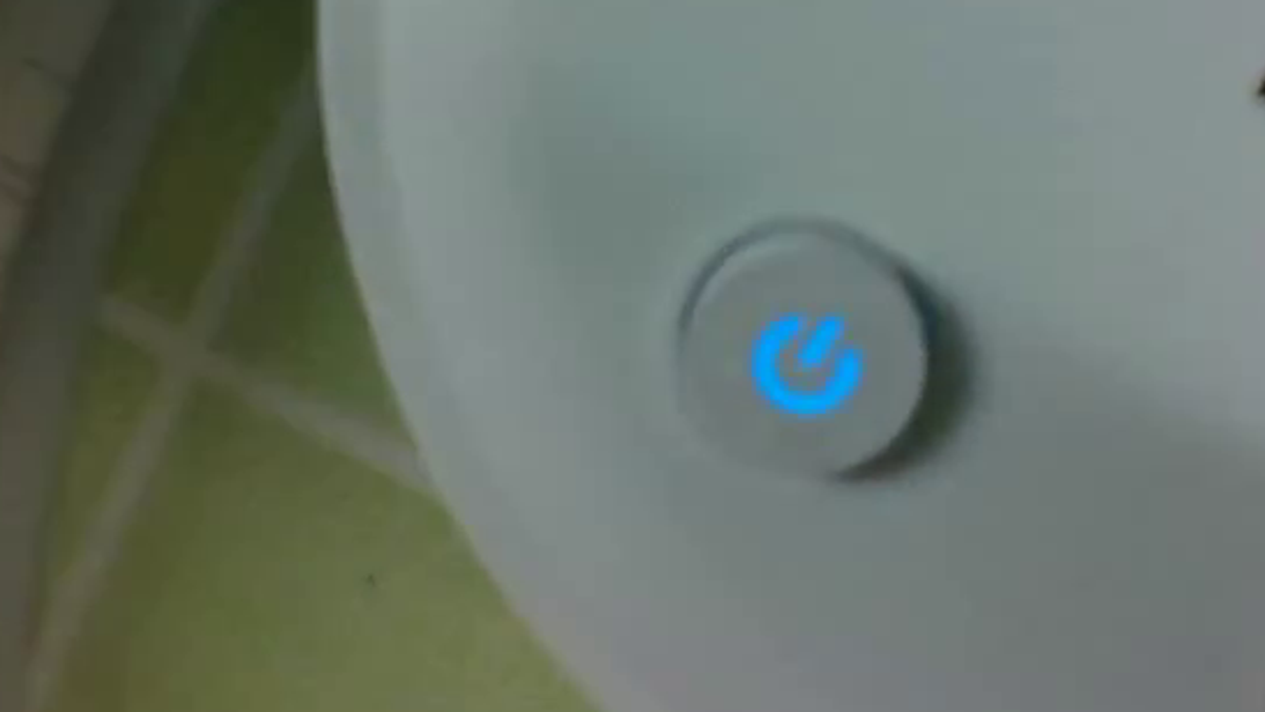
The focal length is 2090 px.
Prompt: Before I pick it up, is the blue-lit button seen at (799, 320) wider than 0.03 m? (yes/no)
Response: no

